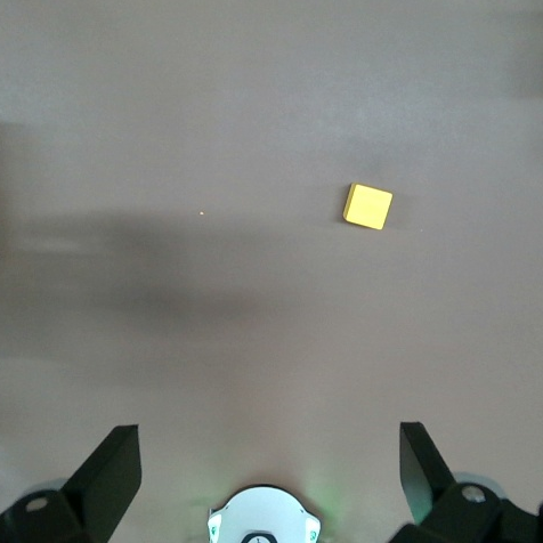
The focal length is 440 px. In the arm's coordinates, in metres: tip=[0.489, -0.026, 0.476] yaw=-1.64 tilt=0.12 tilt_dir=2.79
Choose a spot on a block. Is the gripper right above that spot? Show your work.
Block: at (367, 205)
Going straight down, the gripper lands at: (299, 236)
Offset right in the picture ≈ 0.091 m
Offset up in the picture ≈ 0.046 m
Picture right, in the arm's axes = (cos(yaw), sin(yaw)) = (cos(-1.64), sin(-1.64)) = (-0.069, -0.998)
Picture up, in the arm's axes = (-sin(yaw), cos(yaw)) = (0.998, -0.069)
Move = offset right · picture right + offset up · picture up = 0.091 · (-0.069, -0.998) + 0.046 · (0.998, -0.069) = (0.040, -0.094) m
Goal = tip + move = (0.489, -0.026) + (0.040, -0.094) = (0.529, -0.120) m
Distance to move = √(0.040² + (-0.094)²) = 0.102 m
Lined up (within 0.02 m)? 0.102 ≥ 0.02, so no
